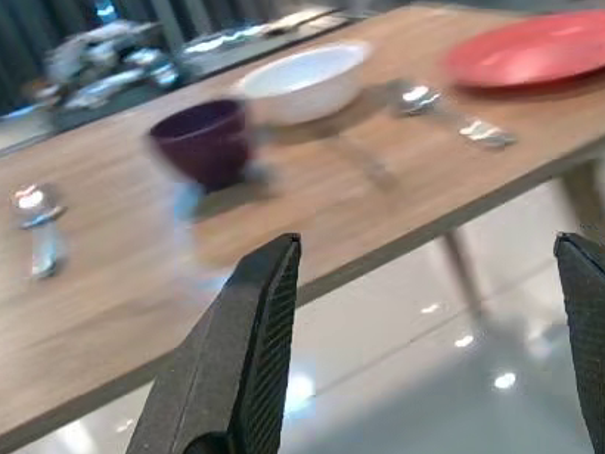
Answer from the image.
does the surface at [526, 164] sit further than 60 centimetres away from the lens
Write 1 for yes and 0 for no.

0

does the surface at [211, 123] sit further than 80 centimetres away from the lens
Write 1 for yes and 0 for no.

0

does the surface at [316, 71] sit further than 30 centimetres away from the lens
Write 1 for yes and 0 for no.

1

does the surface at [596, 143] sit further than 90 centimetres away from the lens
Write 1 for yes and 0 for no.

0

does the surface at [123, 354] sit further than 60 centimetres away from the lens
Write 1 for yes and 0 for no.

0

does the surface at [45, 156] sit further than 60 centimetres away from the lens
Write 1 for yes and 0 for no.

1

